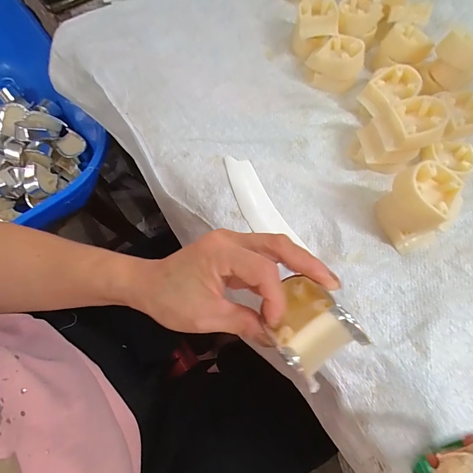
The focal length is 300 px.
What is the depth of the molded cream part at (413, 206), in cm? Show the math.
Edges: (386, 238), (458, 175)
True span ≈ 9.1 cm
Apparent span = √((458 - 386)² + (238 - 175)²) = 96 px
Depth = focal length × true span / apparent span = 300 × 9.1 / 96 = 28.4 cm
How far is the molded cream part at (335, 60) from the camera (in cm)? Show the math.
Edges: (305, 63), (363, 63)
True span ≈ 7.1 cm
Apparent span = 363 - 305 = 58 px
Depth = focal length × true span / apparent span = 300 × 7.1 / 58 = 36.7 cm
